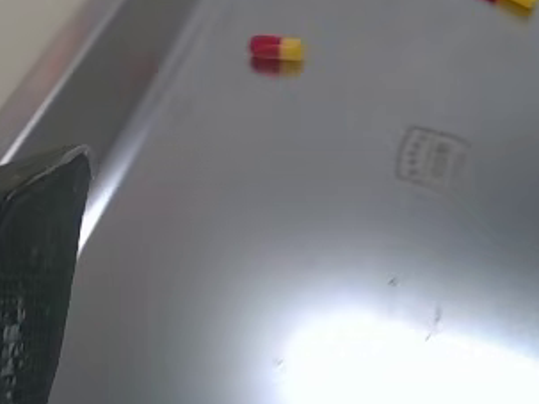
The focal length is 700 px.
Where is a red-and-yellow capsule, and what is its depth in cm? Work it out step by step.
Location: (262, 47)
Endpoints: (249, 48), (303, 48)
Size in the image = 303 − 249 = 54 px
Actual size ≈ 1.7 cm
Depth = focal length × actual size ÷ size in the image = 700 × 1.7 ÷ 54 = 22.0 cm
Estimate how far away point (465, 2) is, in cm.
24.2
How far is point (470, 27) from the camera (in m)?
0.234
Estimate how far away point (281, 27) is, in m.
0.236
